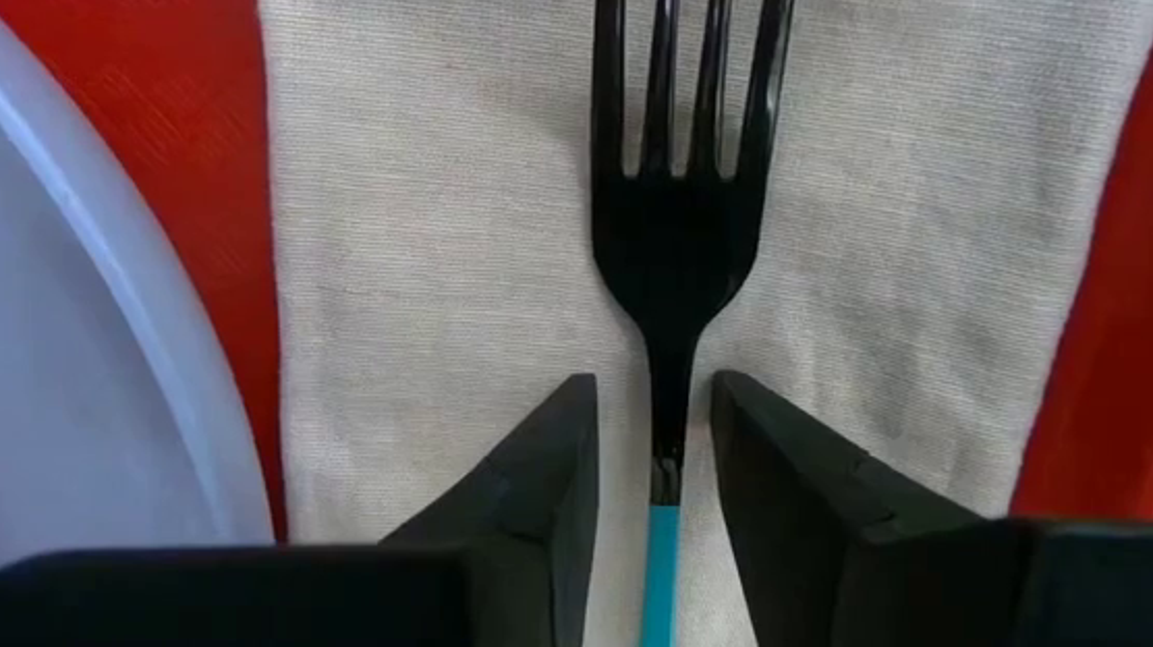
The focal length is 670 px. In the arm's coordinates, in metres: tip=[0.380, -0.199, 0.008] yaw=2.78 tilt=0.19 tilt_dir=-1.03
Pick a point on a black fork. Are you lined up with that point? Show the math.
Black fork: at (679, 220)
Spot straight below the gripper: (657, 394)
Offset right in the image ≈ 0.003 m
Offset up in the image ≈ 0.029 m
Image right, in the arm's axes = (cos(yaw), sin(yaw)) = (cos(2.78), sin(2.78)) = (-0.935, 0.354)
Image up, in the arm's axes = (-sin(yaw), cos(yaw)) = (-0.354, -0.935)
Move = offset right × image right + offset up × image up = 0.003 × (-0.935, 0.354) + 0.029 × (-0.354, -0.935) = (-0.013, -0.026) m
Goal = tip + move = (0.380, -0.199) + (-0.013, -0.026) = (0.367, -0.225) m
Distance to move = √((-0.013)² + (-0.026)²) = 0.029 m
Lined up (within 0.02 m)? 0.029 ≥ 0.02, so no
